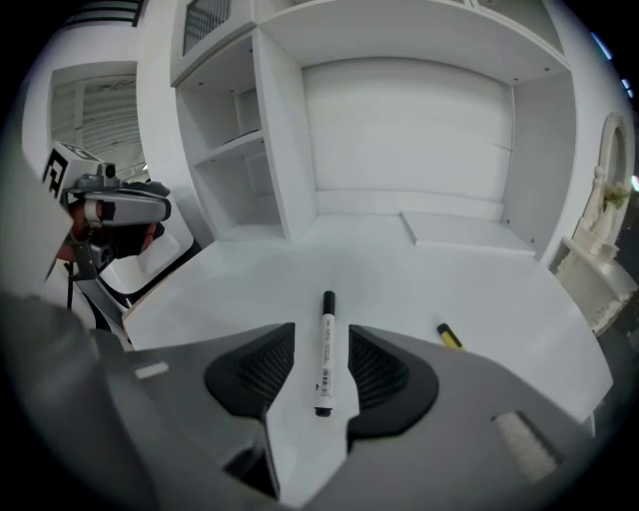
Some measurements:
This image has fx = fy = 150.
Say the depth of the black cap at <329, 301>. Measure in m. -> 0.201 m
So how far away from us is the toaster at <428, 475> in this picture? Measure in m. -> can't see any toaster
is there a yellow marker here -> yes
